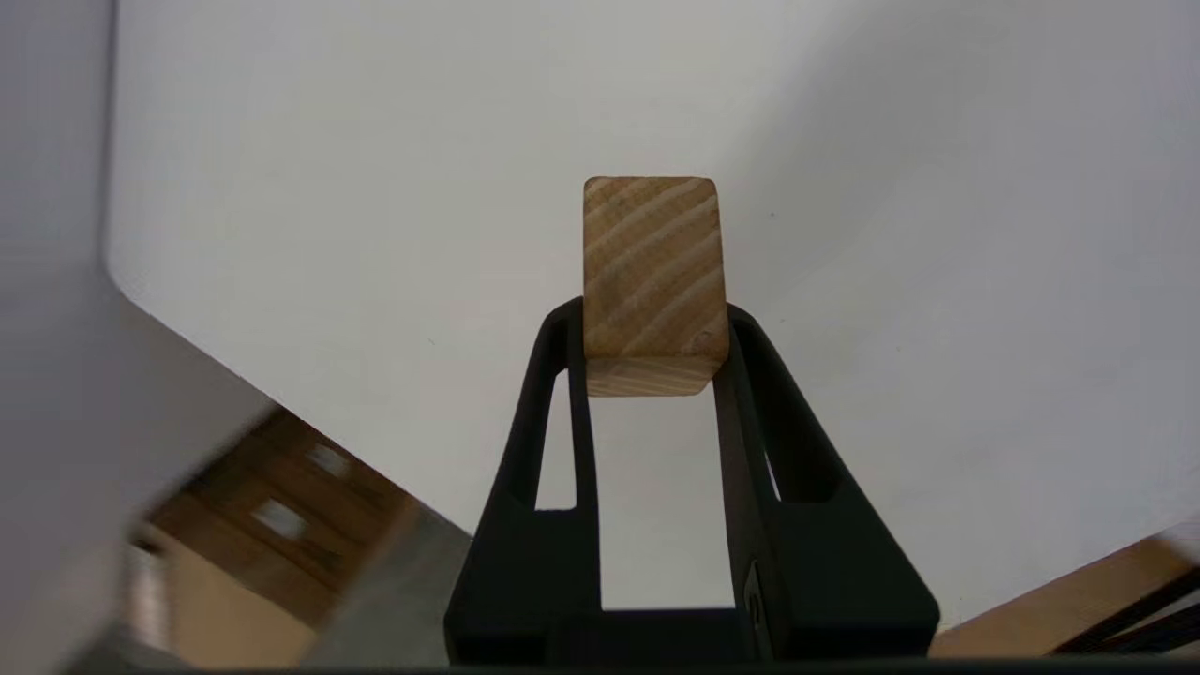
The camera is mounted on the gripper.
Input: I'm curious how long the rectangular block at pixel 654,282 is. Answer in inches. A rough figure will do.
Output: around 2 inches
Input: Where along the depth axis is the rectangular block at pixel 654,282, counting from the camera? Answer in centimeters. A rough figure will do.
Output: around 11 centimeters
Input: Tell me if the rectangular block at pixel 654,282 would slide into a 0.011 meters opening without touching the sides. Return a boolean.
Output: false
